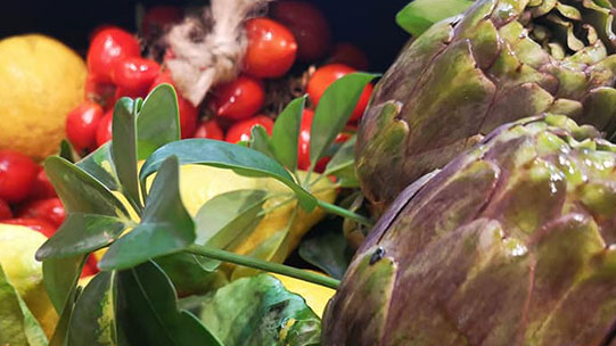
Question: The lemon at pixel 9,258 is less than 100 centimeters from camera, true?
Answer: yes

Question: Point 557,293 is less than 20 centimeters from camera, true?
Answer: no

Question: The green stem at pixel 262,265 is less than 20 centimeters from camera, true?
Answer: no

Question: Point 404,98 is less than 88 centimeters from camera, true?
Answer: yes

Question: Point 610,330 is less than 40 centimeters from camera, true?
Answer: yes

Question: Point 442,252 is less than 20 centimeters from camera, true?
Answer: no

